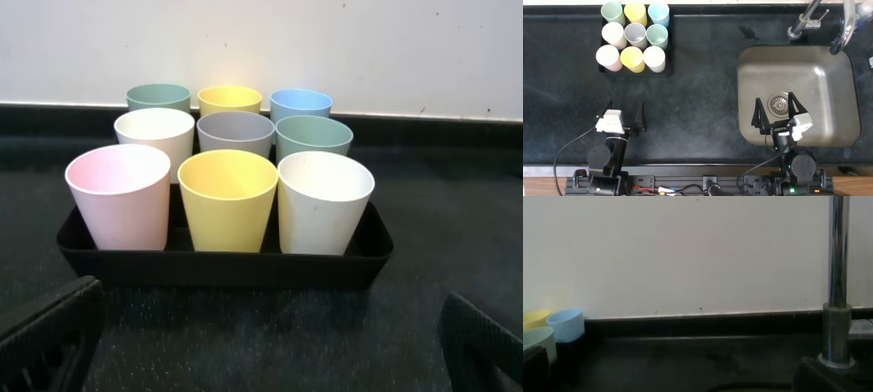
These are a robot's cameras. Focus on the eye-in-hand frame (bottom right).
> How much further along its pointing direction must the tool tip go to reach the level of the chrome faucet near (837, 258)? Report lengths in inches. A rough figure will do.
Roughly 10 inches
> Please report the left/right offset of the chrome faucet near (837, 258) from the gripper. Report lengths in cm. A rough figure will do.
Right: 23 centimetres
